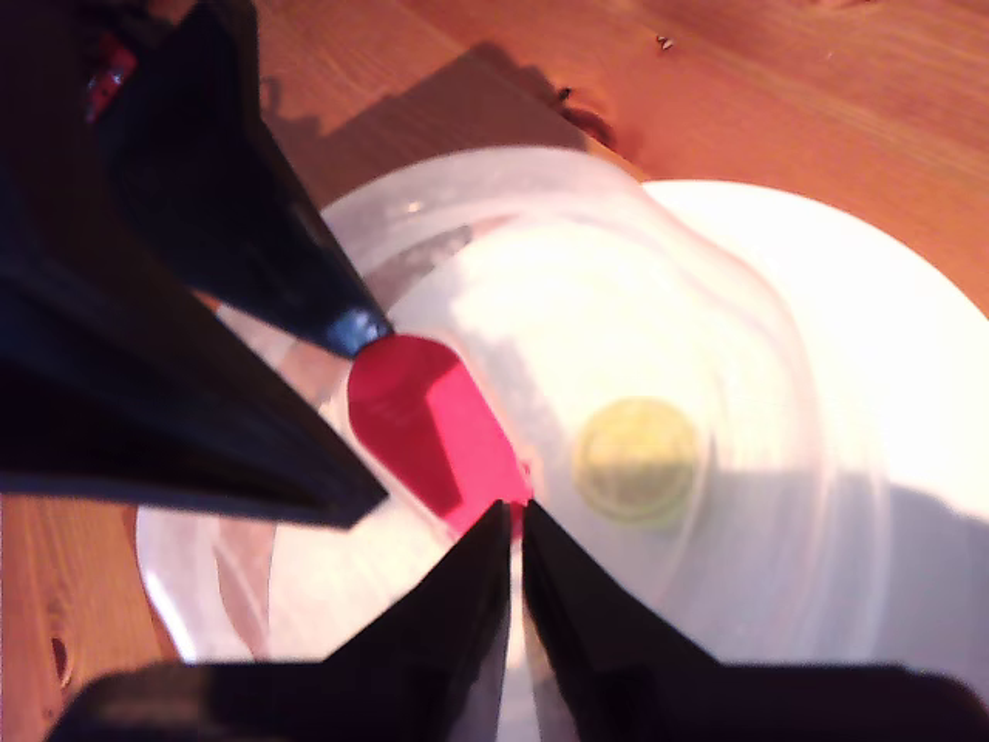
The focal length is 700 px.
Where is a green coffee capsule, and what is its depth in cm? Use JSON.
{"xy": [637, 458], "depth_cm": 18.8}
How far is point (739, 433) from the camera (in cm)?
18.3
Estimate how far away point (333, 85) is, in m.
0.347
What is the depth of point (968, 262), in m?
0.186
